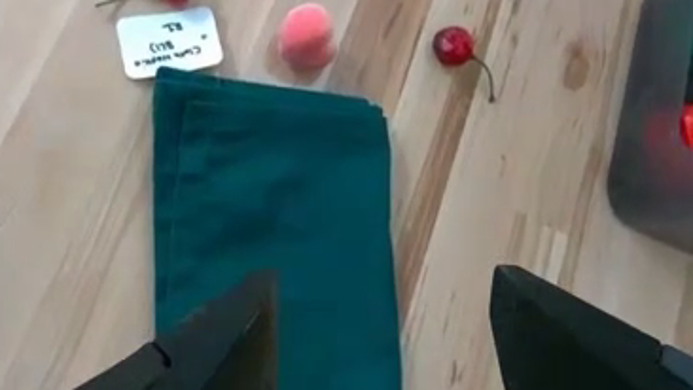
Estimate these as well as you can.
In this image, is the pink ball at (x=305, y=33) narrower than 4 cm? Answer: yes
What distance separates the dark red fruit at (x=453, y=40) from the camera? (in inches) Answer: 14.3 in
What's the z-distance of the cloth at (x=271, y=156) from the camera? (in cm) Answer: 31.9 cm
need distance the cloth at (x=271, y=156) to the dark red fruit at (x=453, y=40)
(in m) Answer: 0.132 m
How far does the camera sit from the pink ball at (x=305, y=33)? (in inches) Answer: 12.6 in
